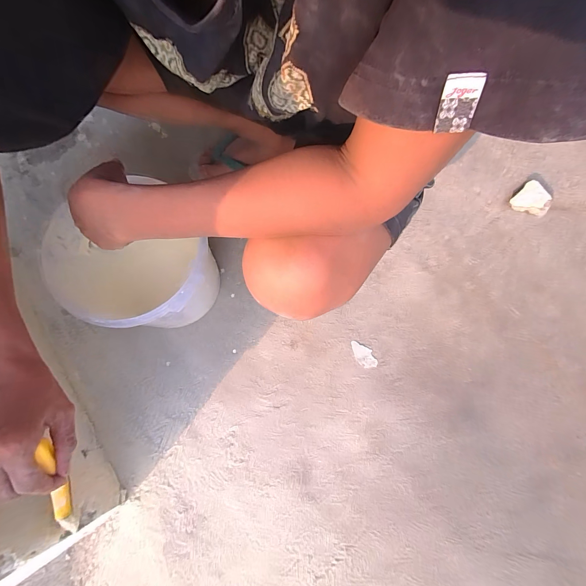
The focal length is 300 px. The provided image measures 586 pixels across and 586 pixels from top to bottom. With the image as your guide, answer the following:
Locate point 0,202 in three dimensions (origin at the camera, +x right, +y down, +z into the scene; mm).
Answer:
(-283, -88, 287)

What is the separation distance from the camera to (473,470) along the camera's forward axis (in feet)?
1.677

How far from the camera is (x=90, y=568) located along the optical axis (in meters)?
0.510

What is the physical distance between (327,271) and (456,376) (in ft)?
1.430

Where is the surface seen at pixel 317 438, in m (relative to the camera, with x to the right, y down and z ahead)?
(0.043, 0.257, 0.518)

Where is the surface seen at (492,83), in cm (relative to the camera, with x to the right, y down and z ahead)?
(9.1, -9.5, 13.6)

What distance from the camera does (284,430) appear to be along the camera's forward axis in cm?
52.0

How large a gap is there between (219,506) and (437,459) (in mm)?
379

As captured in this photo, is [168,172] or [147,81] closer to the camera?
[147,81]

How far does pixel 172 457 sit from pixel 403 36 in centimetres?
60.6

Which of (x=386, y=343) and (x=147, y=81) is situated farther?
(x=386, y=343)

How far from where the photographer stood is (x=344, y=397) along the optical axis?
21.18 inches

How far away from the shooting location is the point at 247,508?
19.27 inches

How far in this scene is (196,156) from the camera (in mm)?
637

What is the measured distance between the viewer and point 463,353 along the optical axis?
56.2 cm

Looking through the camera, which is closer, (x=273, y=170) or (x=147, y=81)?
(x=273, y=170)

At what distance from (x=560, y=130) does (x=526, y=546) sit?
0.648 metres

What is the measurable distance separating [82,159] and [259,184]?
67.5cm

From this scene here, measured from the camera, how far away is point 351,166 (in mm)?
213

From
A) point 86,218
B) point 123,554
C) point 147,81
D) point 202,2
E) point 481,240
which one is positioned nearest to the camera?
point 202,2

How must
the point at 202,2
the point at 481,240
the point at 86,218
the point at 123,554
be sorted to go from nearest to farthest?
the point at 202,2, the point at 86,218, the point at 123,554, the point at 481,240

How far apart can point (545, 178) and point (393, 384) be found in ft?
1.931

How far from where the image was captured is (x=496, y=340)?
0.569 m
